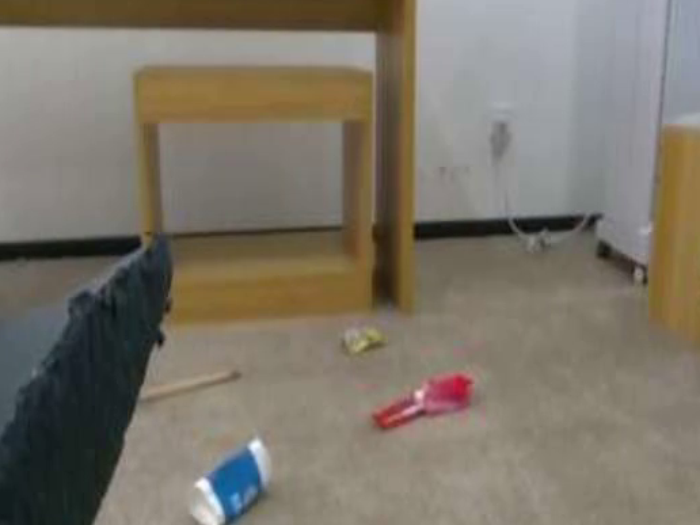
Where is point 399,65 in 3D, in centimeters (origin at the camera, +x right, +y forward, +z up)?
(13.1, 167.9, 38.3)

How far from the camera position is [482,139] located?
2.406 m

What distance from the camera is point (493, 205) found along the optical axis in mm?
2454

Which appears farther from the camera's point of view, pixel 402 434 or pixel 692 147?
pixel 692 147

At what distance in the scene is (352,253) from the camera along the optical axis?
1.877 m

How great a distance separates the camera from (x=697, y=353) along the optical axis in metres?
1.544

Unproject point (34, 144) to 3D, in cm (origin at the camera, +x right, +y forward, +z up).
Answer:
(-102.4, 216.9, 28.8)

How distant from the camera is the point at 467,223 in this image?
2448 mm

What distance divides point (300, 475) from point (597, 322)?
969 mm

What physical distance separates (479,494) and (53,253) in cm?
168.6

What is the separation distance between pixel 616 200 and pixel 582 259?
0.670 ft

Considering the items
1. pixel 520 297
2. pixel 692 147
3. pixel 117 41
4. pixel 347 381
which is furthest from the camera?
pixel 117 41

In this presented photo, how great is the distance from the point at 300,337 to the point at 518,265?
0.874 m

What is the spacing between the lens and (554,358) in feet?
5.024

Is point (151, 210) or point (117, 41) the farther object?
point (117, 41)

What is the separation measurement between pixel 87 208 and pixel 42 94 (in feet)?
0.997

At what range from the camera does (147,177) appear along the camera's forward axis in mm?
1681

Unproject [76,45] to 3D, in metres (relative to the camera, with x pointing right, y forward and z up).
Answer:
(-0.881, 2.149, 0.527)

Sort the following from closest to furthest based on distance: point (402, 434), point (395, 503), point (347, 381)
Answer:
point (395, 503) < point (402, 434) < point (347, 381)

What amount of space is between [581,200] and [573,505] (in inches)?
64.22

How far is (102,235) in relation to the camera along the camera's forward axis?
2241 millimetres

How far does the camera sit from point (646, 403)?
1335 mm
